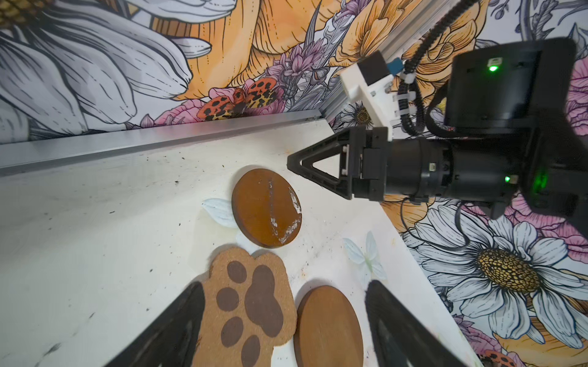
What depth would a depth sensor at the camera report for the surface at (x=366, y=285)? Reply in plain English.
It's roughly 350 millimeters from the lens.
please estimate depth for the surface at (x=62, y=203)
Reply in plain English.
Estimated at 176 millimeters.
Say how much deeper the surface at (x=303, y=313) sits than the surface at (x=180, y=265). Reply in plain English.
44 millimeters behind.
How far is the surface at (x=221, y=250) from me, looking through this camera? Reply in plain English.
About 237 millimeters from the camera.
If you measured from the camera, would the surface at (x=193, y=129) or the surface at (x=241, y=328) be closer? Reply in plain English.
Pretty sure it's the surface at (x=241, y=328).
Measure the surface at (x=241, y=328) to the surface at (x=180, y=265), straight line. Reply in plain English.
The distance is about 85 millimeters.
